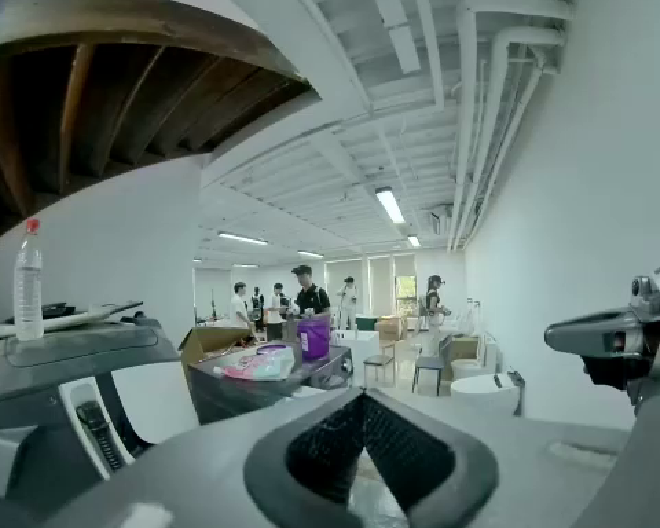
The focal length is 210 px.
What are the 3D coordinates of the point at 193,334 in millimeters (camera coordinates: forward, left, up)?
(1160, 869, -421)

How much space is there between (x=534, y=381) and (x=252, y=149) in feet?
9.749

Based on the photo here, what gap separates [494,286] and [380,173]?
2149 mm

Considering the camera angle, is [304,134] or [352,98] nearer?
[352,98]

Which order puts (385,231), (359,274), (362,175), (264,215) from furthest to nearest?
(359,274) → (385,231) → (264,215) → (362,175)

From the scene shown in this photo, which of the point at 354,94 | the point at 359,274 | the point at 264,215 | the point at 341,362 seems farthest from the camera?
the point at 359,274

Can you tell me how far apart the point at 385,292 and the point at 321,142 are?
3.892 metres

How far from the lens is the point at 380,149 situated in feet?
6.532

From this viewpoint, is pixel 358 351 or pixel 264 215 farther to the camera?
pixel 264 215

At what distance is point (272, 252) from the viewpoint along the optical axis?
16.594ft

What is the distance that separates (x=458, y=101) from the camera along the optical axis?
1176 mm

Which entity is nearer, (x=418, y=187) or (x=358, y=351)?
(x=418, y=187)

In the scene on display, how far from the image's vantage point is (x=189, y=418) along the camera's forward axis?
17.35 inches

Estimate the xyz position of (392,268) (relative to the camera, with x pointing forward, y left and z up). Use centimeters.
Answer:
(489.3, -151.9, -10.5)

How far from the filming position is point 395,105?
1349 millimetres

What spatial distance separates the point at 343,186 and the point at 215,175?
1.588 m

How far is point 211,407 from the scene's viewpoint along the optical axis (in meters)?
0.654

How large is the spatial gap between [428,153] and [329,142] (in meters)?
1.057

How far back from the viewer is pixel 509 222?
164.7 cm

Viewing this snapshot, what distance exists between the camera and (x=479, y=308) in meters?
3.205

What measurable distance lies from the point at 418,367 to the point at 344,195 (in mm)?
2320

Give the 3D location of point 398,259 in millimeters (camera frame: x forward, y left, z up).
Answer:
(4891, -1656, 134)

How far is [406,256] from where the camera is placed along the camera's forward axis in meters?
4.800
